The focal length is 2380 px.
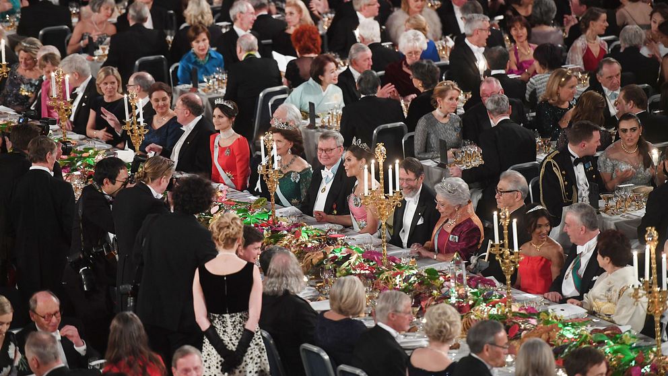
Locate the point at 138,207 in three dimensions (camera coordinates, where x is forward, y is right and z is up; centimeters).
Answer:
(1491, -123, -12)

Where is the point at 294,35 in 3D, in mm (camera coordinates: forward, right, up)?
(24406, -405, 1567)

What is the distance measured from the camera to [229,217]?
42.4ft

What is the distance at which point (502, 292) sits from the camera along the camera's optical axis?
567 inches

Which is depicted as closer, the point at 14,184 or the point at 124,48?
the point at 14,184

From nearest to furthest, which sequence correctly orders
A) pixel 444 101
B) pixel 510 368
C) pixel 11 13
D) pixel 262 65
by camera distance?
pixel 510 368
pixel 444 101
pixel 262 65
pixel 11 13

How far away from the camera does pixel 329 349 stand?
1267 cm

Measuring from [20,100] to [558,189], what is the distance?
25.7ft

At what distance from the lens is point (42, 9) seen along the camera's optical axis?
28828 mm

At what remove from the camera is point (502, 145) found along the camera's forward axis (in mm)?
18922

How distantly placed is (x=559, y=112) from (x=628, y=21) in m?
7.53

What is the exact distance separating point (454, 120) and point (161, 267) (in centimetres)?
684

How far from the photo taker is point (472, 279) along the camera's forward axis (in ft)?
47.9

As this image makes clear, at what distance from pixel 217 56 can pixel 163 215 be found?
12.1 metres

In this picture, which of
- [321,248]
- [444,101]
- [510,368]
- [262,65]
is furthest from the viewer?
[262,65]

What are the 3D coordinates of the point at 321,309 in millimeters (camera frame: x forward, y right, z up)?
(14078, -74, -720)

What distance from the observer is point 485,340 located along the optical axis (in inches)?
451

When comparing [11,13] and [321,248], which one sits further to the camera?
[11,13]

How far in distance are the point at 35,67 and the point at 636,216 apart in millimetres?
8347

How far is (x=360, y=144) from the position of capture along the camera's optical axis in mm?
18875

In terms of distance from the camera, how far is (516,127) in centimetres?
1903

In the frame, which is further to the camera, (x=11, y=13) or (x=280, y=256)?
(x=11, y=13)

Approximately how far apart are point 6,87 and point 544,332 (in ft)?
39.6
